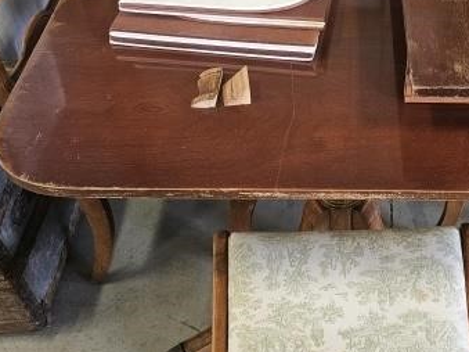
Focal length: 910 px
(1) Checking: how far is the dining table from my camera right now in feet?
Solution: about 5 ft
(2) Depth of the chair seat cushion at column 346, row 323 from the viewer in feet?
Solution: about 5 ft
